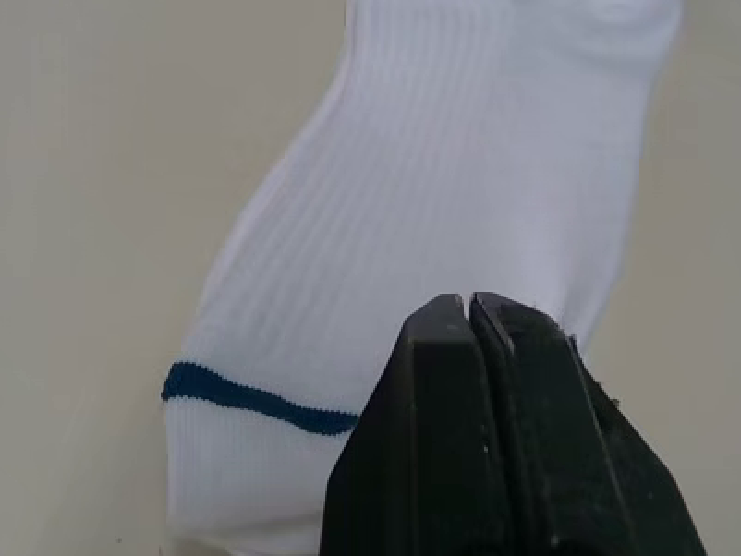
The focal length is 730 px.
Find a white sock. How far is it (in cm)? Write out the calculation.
Pixel: (462, 163)
Opposite edges: (268, 175), (597, 320)
Span in pixels = √((597 − 268)² + (320 − 175)²) = 360 px
Actual span ≈ 8.6 cm
Distance from the camera = focal length × actual span ÷ span in pixels = 730 × 8.6 ÷ 360 = 17.4 cm
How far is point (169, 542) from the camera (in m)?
0.133
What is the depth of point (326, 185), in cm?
17.9
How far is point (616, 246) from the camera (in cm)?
17.2
